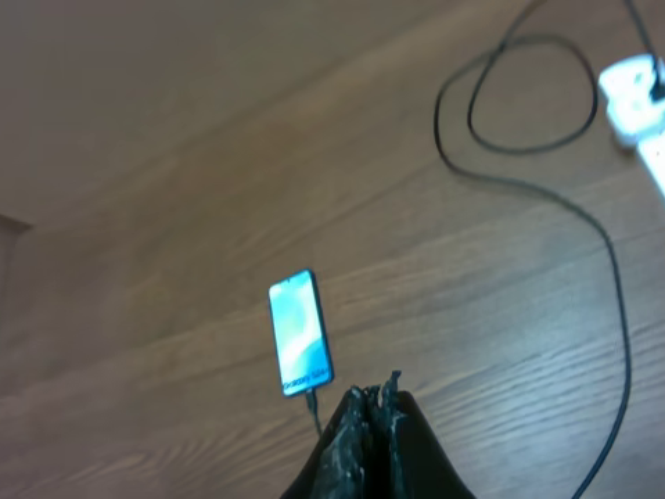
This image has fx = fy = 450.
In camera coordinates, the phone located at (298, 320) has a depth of 23.9 in.
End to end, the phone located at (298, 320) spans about 6.1 in.
